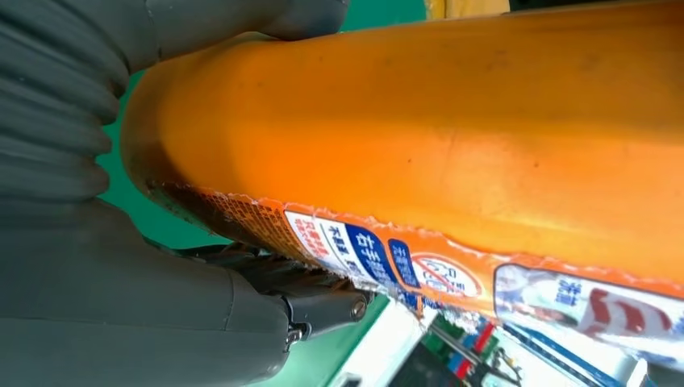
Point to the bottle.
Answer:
[452,136]

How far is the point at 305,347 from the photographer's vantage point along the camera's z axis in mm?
573
